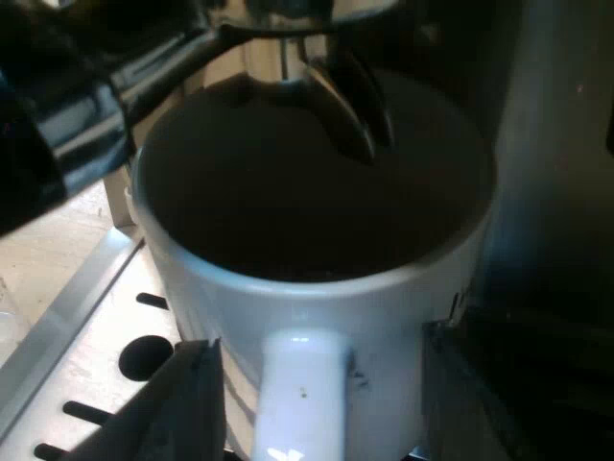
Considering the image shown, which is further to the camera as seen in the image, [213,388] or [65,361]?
[65,361]

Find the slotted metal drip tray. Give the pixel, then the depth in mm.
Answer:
(96, 355), 208 mm

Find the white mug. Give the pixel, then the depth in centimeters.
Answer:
[413,307], 12.0 centimeters

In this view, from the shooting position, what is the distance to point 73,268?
0.853 feet

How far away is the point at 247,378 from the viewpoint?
0.14 meters

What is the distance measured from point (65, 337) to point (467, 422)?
167 millimetres

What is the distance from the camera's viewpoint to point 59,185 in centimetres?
7.5

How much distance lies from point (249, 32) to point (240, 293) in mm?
46

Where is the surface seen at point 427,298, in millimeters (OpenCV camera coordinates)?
(23, 12, 120)

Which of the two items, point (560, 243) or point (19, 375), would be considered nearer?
point (560, 243)

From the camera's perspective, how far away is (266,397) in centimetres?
10.8

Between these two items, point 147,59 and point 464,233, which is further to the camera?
point 464,233

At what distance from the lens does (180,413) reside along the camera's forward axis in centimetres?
9.4

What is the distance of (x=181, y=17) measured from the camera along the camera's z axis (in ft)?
0.27

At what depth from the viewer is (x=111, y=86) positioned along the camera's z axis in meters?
0.07

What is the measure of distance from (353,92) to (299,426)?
0.213ft

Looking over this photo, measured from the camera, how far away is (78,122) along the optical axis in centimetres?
7.3

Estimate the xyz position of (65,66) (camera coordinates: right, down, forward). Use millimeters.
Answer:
(-30, -21, 70)
